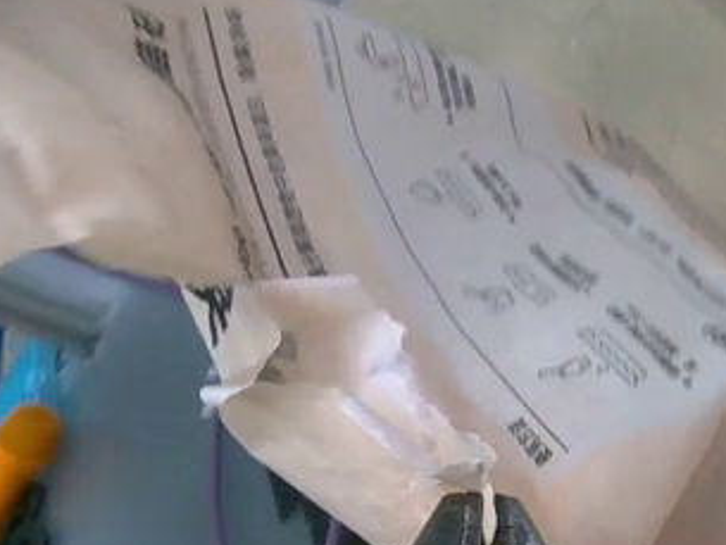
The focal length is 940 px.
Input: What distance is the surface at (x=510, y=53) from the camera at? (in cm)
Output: Somewhere near 50.2 cm.
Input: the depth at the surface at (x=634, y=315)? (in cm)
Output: 20.5 cm from the camera.
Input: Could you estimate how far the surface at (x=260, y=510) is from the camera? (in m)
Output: Roughly 0.501 m.
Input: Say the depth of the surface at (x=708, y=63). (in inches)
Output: The depth is 14.9 in.
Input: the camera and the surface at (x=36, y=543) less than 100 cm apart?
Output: yes
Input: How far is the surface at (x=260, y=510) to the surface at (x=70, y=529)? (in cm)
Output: About 27.5 cm.
